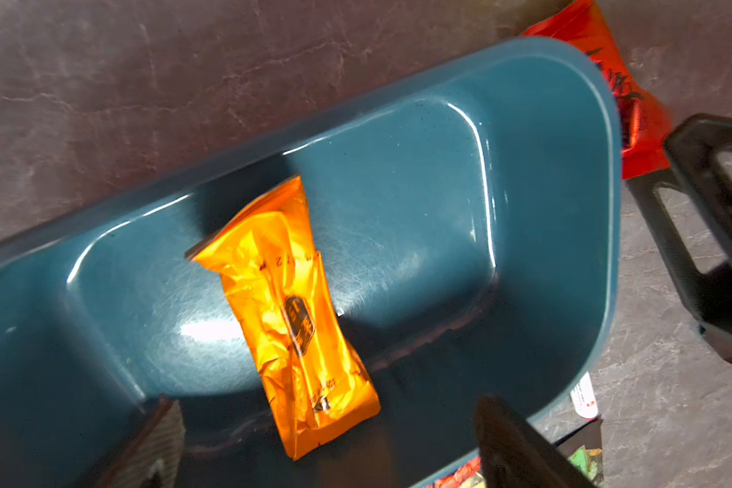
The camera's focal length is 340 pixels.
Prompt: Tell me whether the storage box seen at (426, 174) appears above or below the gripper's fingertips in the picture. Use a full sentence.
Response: In the picture, the storage box seen at (426, 174) is above the gripper's fingertips.

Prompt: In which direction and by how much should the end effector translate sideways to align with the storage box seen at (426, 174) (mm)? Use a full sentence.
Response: Relative to the jaws, the side-to-side position of the storage box seen at (426, 174) is 52 millimetres right.

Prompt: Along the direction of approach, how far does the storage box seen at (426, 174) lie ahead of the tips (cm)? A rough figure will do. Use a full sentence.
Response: Moving straight along its axis, the tool tip reaches the level of the storage box seen at (426, 174) after 11 centimetres.

